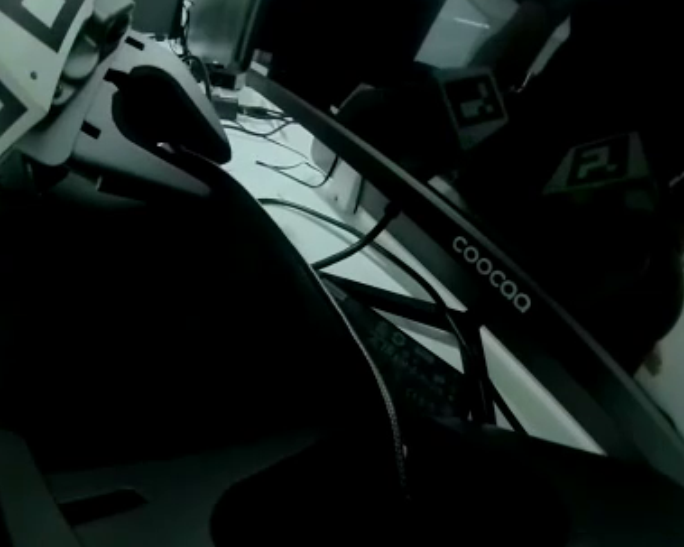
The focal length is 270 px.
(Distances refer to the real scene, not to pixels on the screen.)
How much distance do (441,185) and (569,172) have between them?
2.21 inches

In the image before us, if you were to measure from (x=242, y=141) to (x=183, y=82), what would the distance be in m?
0.26

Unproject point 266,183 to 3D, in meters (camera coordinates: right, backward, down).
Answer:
(-0.092, -0.322, -0.107)

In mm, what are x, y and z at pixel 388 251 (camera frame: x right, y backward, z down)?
(46, -267, -22)

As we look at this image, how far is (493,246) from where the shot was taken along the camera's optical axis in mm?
101

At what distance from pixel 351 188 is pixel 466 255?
226mm

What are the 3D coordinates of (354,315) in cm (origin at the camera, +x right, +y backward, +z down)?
(0.8, -18.0, 2.8)

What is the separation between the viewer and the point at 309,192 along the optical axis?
33.0 centimetres

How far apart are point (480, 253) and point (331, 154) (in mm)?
271

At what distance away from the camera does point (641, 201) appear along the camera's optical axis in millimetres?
55

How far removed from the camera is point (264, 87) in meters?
0.23

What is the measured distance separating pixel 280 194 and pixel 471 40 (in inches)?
10.06

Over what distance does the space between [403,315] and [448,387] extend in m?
0.07

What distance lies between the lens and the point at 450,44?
0.10m

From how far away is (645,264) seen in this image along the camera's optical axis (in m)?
0.06

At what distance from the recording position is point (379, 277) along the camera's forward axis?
0.25 metres

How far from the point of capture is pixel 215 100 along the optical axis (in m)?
0.44

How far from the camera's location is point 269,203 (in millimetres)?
293

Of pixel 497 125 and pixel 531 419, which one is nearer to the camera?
pixel 497 125
